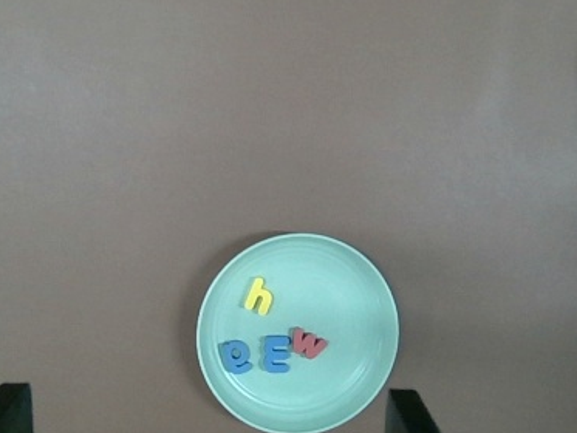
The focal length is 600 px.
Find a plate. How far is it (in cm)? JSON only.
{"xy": [296, 340], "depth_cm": 59.7}
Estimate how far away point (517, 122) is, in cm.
62.6
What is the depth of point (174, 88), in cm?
58.6
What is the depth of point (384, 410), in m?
0.622
